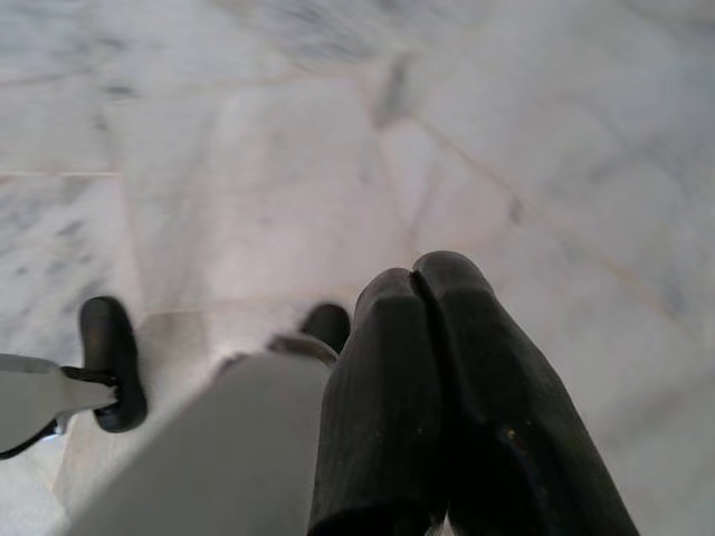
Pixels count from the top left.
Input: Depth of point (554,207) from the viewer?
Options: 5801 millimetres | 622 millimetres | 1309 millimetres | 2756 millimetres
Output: 622 millimetres
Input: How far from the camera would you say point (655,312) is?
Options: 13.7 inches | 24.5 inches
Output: 24.5 inches
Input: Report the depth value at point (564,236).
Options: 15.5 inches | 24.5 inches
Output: 24.5 inches
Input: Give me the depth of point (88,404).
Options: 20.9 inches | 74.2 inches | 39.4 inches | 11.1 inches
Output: 20.9 inches
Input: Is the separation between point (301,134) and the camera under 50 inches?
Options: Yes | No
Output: Yes
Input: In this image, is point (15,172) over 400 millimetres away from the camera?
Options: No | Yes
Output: Yes
